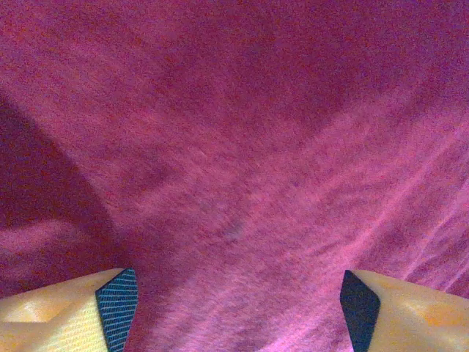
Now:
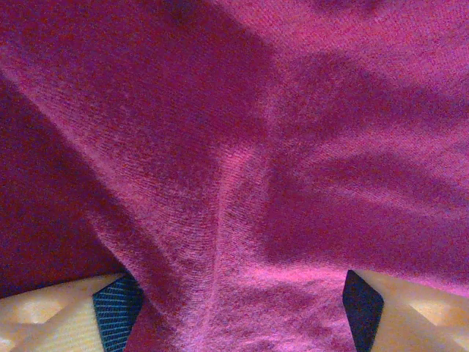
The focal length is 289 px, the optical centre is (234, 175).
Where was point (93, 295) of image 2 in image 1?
on the gripper
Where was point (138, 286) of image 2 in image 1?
moved
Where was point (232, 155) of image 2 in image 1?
moved
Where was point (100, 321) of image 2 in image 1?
on the gripper
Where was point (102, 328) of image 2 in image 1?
on the gripper
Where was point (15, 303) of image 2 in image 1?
on the gripper
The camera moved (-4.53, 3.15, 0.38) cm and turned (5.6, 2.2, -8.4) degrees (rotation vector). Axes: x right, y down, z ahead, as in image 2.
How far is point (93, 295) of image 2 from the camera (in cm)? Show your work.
Same point in image 1: it moves with the camera, so can't triangulate
Estimated depth: about 7.3 cm
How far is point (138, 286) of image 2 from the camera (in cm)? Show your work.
Same point in image 1: it moved, so can't triangulate
Estimated depth: about 8.8 cm
